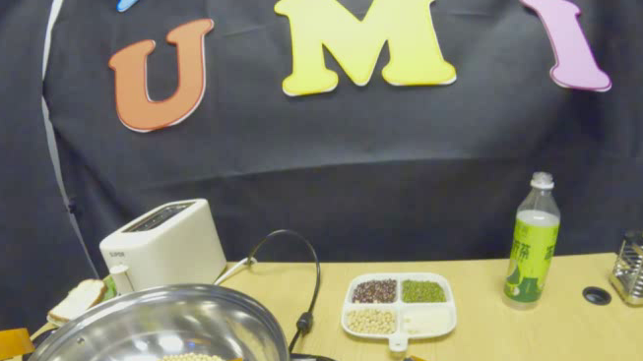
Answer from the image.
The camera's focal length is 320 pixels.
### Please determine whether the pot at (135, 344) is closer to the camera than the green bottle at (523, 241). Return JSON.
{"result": true}

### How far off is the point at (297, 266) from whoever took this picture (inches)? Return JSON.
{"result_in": 23.2}

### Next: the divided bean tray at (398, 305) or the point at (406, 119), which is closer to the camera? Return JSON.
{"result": "divided bean tray at (398, 305)"}

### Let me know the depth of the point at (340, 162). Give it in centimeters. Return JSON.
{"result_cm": 67.9}

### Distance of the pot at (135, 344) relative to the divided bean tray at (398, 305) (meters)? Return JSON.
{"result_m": 0.349}

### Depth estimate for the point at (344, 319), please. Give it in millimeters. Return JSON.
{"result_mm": 386}

